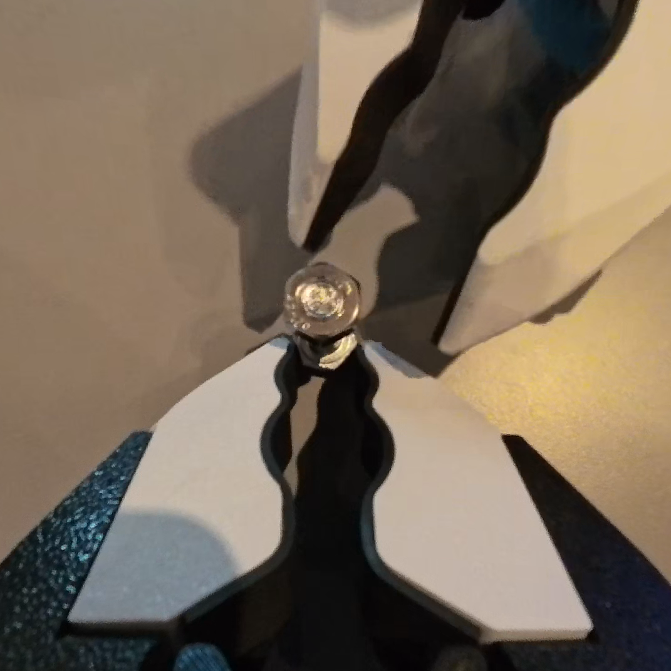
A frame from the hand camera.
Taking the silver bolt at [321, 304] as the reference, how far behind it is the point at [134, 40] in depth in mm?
about 67 mm
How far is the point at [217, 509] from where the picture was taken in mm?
about 76 mm
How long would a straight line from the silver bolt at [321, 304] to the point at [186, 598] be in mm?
about 67 mm
